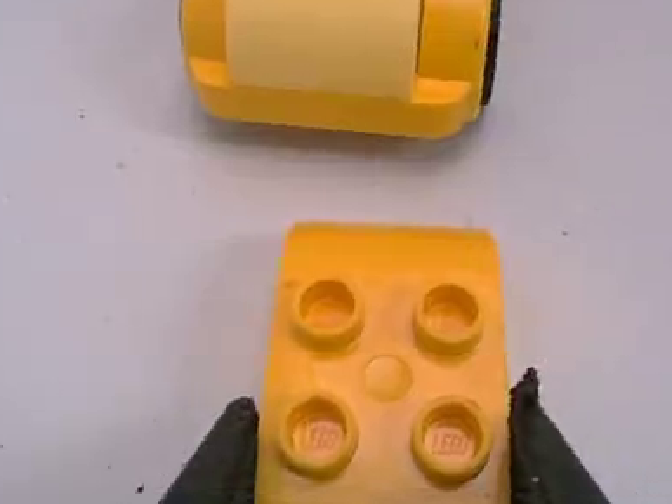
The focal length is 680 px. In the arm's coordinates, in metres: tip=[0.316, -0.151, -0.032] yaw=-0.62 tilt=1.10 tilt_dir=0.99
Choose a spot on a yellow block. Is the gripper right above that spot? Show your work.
Yellow block: pixel (389, 372)
Going straight down, the gripper lands at: (382, 440)
Gap right in the image ≈ 0.002 m
Gap up in the image ≈ 0.005 m
Image right, in the arm's axes = (cos(yaw), sin(yaw)) = (cos(-0.62), sin(-0.62)) = (0.814, -0.581)
Image up, in the arm's axes = (-sin(yaw), cos(yaw)) = (0.581, 0.814)
Move = gap right × image right + gap up × image up = 0.002 × (0.814, -0.581) + 0.005 × (0.581, 0.814) = (0.005, 0.003) m
Target = tip + move = (0.316, -0.151) + (0.005, 0.003) = (0.321, -0.148) m
Distance to move = √(0.005² + 0.003²) = 0.006 m
Lined up (within 0.02 m)? 0.006 < 0.02, so yes
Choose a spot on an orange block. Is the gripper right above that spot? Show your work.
Orange block: pixel (389, 320)
Going straight down, the gripper lands at: (382, 440)
Gap right in the image ≈ 0.002 m
Gap up in the image ≈ 0.013 m
Image right, in the arm's axes = (cos(yaw), sin(yaw)) = (cos(-0.62), sin(-0.62)) = (0.814, -0.581)
Image up, in the arm's axes = (-sin(yaw), cos(yaw)) = (0.581, 0.814)
Move = gap right × image right + gap up × image up = 0.002 × (0.814, -0.581) + 0.013 × (0.581, 0.814) = (0.009, 0.009) m
Target = tip + move = (0.316, -0.151) + (0.009, 0.009) = (0.325, -0.142) m
Distance to move = √(0.009² + 0.009²) = 0.013 m
Lined up (within 0.02 m)? 0.013 < 0.02, so yes
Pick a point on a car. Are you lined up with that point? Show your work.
Car: pixel (325, 6)
Going straight down, the gripper lands at: (382, 440)
Gap right in the image ≈ -0.006 m
Gap up in the image ≈ 0.061 m
Image right, in the arm's axes = (cos(yaw), sin(yaw)) = (cos(-0.62), sin(-0.62)) = (0.814, -0.581)
Image up, in the arm's axes = (-sin(yaw), cos(yaw)) = (0.581, 0.814)
Move = gap right × image right + gap up × image up = -0.006 × (0.814, -0.581) + 0.061 × (0.581, 0.814) = (0.031, 0.053) m
Target = tip + move = (0.316, -0.151) + (0.031, 0.053) = (0.347, -0.098) m
Distance to move = √(0.031² + 0.053²) = 0.061 m
Lined up (within 0.02 m)? 0.061 ≥ 0.02, so no
